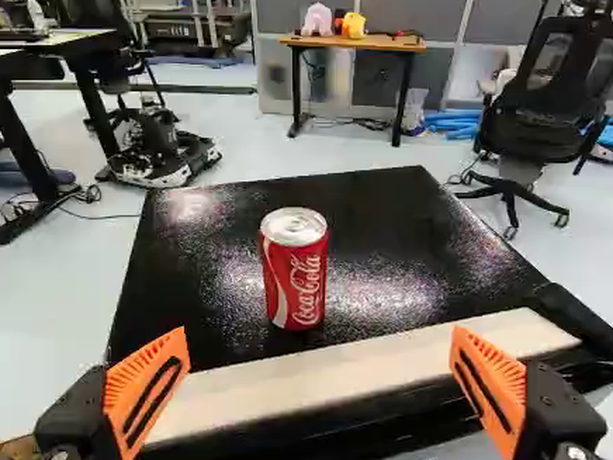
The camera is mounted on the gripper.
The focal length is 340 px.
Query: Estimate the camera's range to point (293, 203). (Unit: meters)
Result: ~0.512 m
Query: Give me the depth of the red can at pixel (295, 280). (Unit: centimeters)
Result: ~27.4 cm
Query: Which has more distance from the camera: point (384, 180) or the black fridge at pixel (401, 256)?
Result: point (384, 180)
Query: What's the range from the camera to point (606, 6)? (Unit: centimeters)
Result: ~128.3 cm
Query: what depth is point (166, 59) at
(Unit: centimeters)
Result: ~522.2 cm
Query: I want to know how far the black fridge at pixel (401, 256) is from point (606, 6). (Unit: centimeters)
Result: ~160.1 cm
